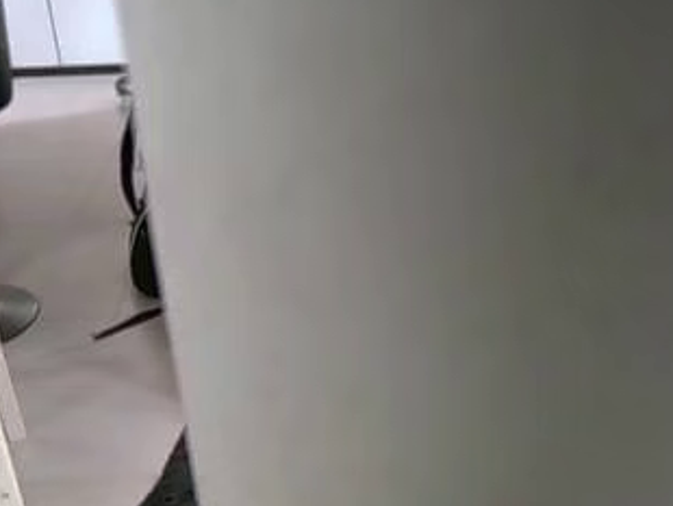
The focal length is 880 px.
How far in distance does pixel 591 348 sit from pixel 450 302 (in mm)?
11

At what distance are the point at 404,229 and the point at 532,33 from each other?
0.016 meters

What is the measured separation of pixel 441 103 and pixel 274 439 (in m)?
0.033

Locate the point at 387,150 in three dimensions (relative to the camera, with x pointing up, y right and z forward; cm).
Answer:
(0.7, 0.4, 6.4)

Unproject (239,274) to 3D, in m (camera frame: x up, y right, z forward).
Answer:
(-0.002, -0.008, 0.074)

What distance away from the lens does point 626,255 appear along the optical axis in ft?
0.202

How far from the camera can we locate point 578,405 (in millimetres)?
66

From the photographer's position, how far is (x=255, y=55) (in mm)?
66

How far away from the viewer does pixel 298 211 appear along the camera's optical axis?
68 millimetres

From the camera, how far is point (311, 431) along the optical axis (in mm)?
74

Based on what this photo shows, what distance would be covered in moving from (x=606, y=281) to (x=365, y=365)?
0.020m

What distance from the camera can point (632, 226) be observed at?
2.40 inches

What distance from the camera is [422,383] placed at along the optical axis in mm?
69

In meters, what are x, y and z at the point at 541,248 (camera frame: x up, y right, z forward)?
(0.000, 0.015, 0.063)

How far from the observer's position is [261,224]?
0.232ft

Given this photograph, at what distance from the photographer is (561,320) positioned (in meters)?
0.064
